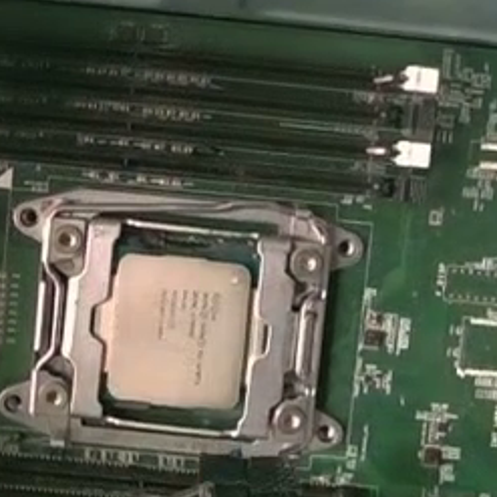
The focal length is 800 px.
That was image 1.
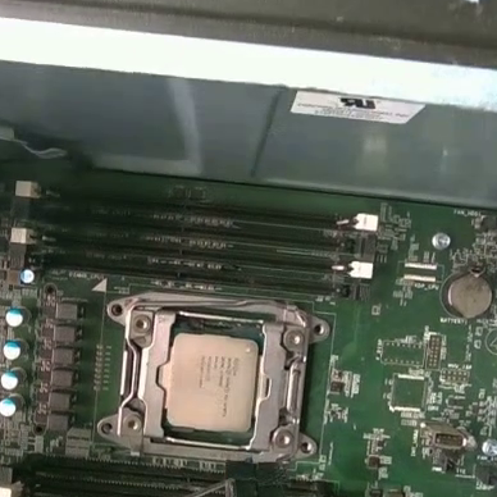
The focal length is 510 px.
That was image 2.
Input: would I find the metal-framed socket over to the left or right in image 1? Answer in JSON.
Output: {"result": "left"}
